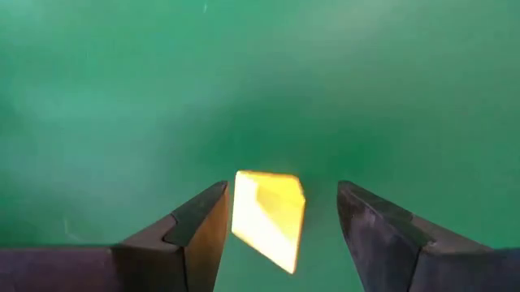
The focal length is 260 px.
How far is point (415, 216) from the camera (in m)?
0.074
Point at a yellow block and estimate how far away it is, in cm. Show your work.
Position in the image: (268, 216)
Opposite edges: (264, 256), (271, 172)
Size in pixels = sqrt((271 - 264)^2 + (256 - 172)^2) = 84 px
Physical size: about 3.5 cm
Distance from the camera = focal length * physical size / size in pixels = 260 * 3.5 / 84 = 10.8 cm
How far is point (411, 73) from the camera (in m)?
0.110
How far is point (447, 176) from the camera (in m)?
0.120
